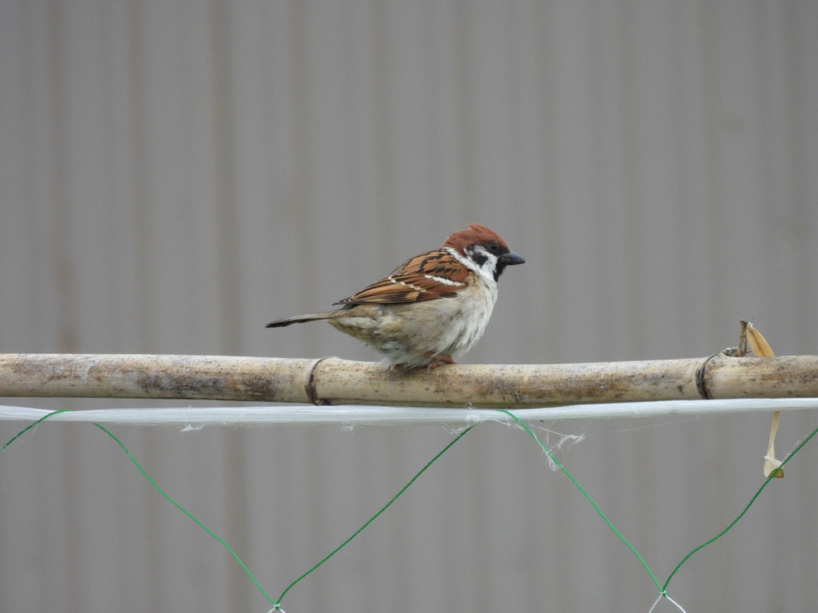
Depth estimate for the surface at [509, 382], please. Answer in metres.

about 0.453 metres

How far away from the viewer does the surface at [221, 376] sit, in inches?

about 18.8 inches

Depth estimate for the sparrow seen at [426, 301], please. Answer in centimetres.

about 54.4 centimetres

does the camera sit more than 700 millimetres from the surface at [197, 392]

no

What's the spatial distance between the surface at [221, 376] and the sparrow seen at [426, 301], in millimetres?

about 116 millimetres

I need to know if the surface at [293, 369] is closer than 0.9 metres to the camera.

yes

